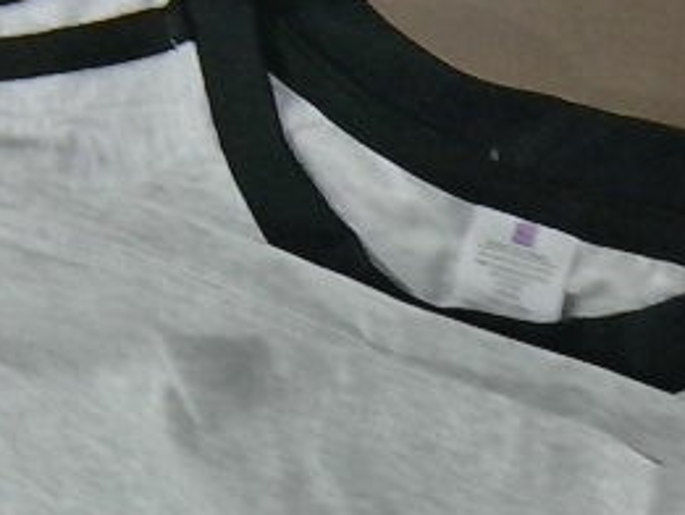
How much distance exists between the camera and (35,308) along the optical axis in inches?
13.09

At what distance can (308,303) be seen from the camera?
0.980ft

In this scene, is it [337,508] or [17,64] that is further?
[17,64]

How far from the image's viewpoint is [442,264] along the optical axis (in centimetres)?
28.7

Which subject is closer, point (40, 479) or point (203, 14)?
point (203, 14)

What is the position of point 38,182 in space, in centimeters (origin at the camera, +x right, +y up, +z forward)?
(-7.8, 1.9, 32.8)

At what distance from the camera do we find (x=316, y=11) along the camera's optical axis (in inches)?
11.70

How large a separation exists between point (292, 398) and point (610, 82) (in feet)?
0.352

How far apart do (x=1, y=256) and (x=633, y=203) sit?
0.169 metres

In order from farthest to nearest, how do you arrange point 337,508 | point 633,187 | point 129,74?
1. point 129,74
2. point 337,508
3. point 633,187

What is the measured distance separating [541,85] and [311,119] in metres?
0.057

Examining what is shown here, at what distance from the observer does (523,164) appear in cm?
27.6

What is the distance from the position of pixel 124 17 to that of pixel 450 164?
0.094 m

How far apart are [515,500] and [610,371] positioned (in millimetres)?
37

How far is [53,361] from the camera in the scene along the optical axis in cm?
32.9

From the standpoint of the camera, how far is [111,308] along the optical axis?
321 millimetres

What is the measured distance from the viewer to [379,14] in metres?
0.291

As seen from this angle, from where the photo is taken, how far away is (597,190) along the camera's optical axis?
0.269 metres

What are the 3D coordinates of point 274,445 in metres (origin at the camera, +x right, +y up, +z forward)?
(-0.017, -0.047, 0.302)

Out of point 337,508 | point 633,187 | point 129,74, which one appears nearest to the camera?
point 633,187

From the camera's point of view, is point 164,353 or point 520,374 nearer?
point 520,374

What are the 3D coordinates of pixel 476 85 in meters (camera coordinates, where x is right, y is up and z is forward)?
(0.031, 0.039, 0.281)

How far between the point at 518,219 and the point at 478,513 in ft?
0.227
